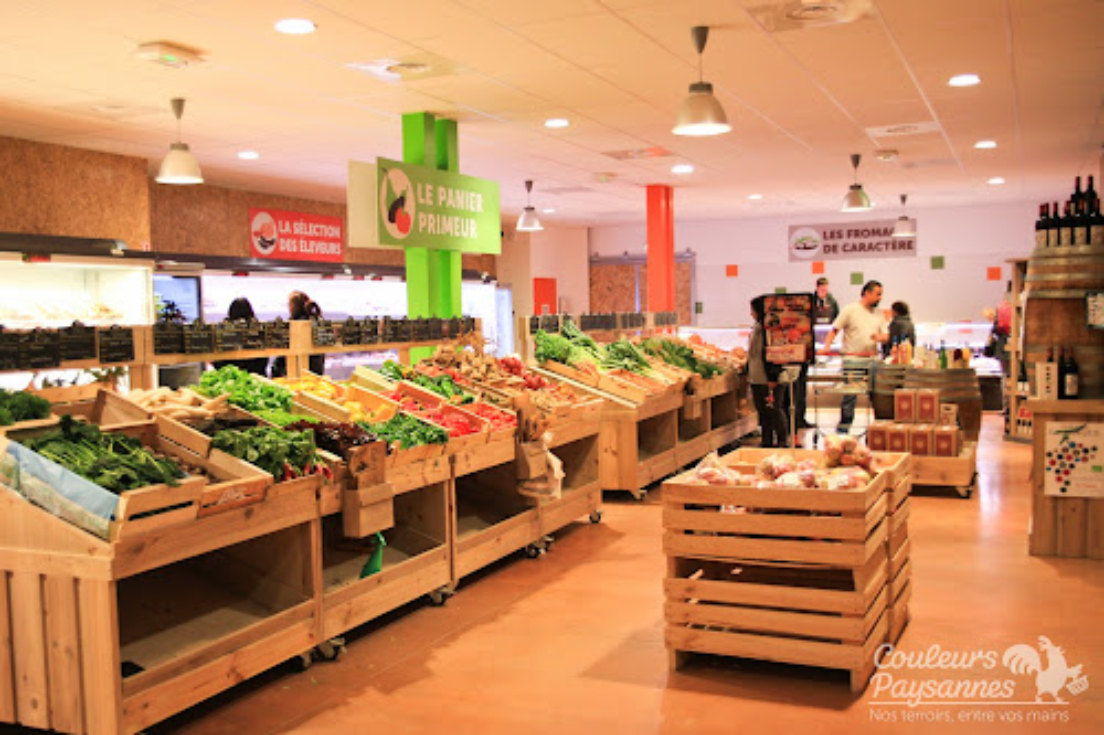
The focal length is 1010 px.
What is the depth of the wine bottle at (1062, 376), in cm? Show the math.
Endpoints: (1062, 348), (1062, 399)
Actual size ~ 30.4 cm
Size in the image = 399 - 348 = 51 px
Distance = focal length * actual size / size in the image = 1010 * 30.4 / 51 = 602.0 cm
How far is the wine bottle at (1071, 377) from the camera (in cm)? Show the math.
Endpoints: (1071, 349), (1069, 398)
Actual size ~ 29.0 cm
Size in the image = sqrt((1071 - 1069)**2 + (398 - 349)**2) = 49 px
Distance = focal length * actual size / size in the image = 1010 * 29.0 / 49 = 597.8 cm
